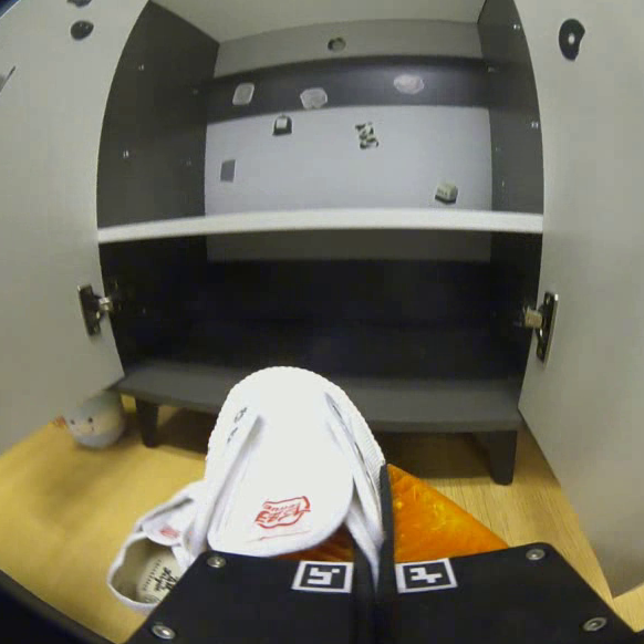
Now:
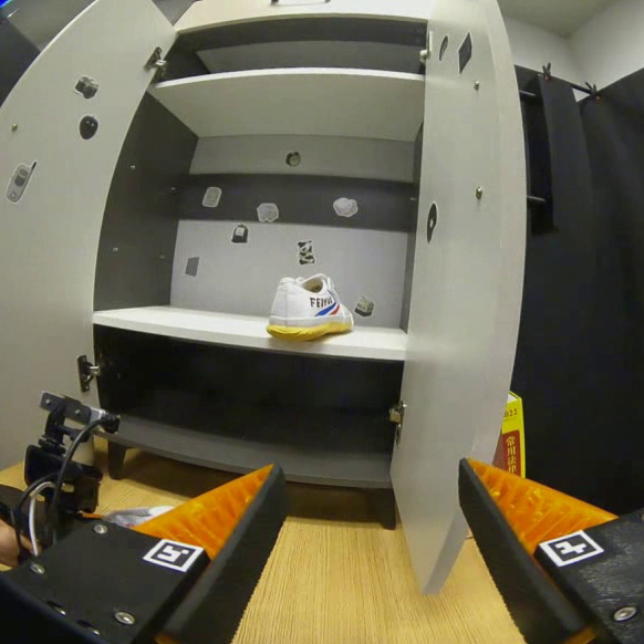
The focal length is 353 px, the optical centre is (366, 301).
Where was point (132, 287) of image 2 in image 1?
[153, 199]
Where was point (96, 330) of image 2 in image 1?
[104, 250]
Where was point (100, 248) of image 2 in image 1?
[104, 154]
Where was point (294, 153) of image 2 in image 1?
[337, 39]
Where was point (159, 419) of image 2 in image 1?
[202, 362]
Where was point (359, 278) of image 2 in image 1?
[435, 159]
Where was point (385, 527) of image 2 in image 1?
[498, 482]
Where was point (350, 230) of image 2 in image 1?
[417, 108]
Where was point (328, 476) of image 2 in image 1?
[436, 418]
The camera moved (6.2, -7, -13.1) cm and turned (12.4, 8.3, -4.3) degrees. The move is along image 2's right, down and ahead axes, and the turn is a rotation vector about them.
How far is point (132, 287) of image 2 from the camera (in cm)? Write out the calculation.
Same point in image 1: (153, 199)
Lens distortion: too large to triangulate
Depth by eye ≈ 53.5 cm
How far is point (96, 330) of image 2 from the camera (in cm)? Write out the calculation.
Same point in image 1: (104, 250)
Lens distortion: too large to triangulate
Depth by eye ≈ 42.9 cm
